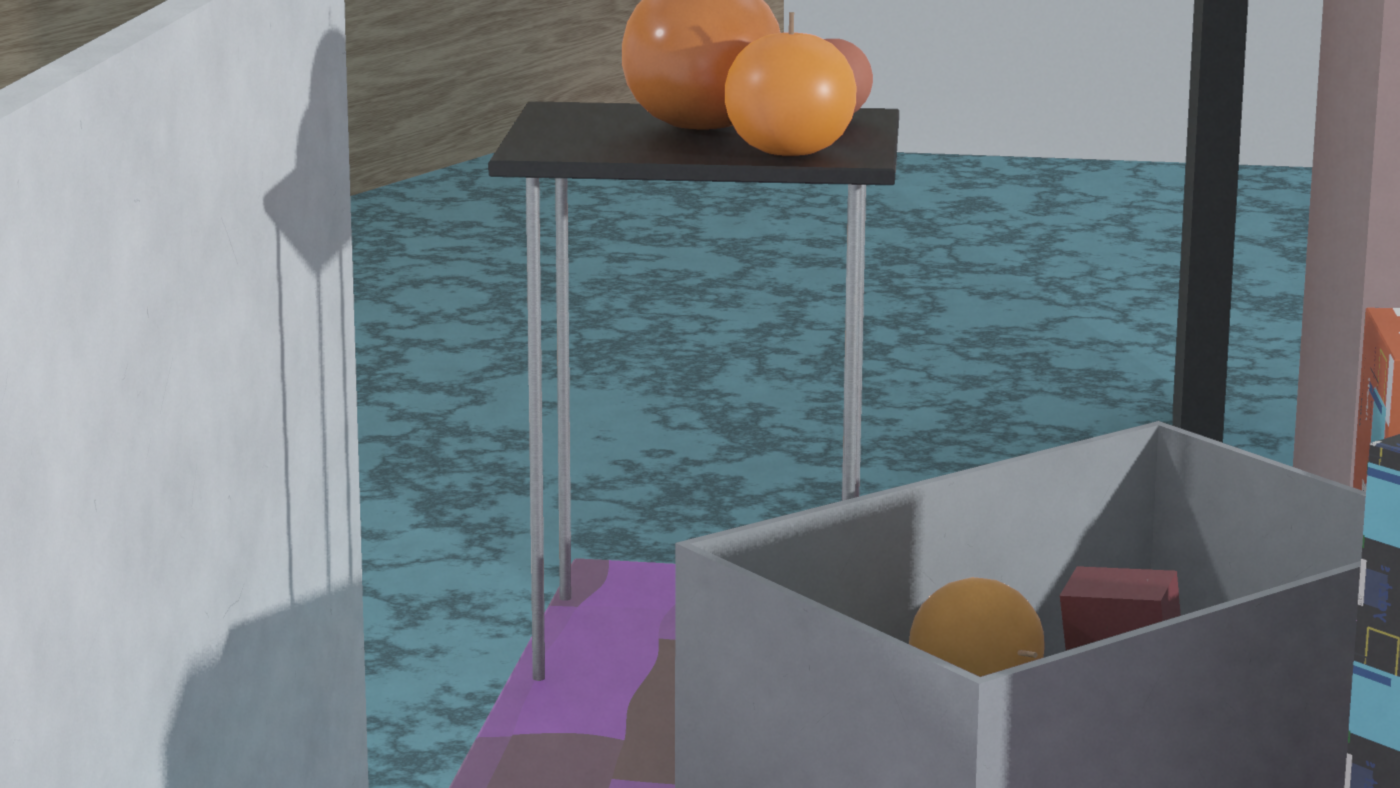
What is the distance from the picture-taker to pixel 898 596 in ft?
4.667

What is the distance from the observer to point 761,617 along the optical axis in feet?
4.247

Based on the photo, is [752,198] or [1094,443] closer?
[1094,443]

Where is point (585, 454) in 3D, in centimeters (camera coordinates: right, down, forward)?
(-15.6, 8.3, 413.2)

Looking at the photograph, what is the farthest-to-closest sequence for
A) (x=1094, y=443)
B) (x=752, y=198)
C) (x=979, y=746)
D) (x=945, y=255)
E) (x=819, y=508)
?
(x=752, y=198) > (x=945, y=255) > (x=1094, y=443) > (x=819, y=508) > (x=979, y=746)

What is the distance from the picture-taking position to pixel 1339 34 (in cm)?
285.7

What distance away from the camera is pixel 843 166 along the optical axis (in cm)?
140.1

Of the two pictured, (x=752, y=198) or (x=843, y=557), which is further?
(x=752, y=198)

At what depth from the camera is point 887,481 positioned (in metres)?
4.028

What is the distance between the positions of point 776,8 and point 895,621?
539.5 cm

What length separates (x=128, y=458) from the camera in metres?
1.292

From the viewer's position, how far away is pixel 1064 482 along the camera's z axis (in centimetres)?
147.2

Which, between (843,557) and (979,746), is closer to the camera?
(979,746)

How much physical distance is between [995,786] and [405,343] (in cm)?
349.7

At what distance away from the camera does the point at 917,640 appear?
135.9 centimetres

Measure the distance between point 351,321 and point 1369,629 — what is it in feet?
2.213

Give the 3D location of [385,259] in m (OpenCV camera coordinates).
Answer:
(-0.534, -0.228, 5.133)

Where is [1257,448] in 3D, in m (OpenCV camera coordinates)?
(0.768, 0.075, 4.169)

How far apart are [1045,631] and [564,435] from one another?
27.3 cm

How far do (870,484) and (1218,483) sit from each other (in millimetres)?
2540

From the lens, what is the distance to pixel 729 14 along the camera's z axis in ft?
4.719

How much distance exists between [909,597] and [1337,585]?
214 millimetres

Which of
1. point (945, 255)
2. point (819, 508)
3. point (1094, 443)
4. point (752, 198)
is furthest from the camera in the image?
point (752, 198)
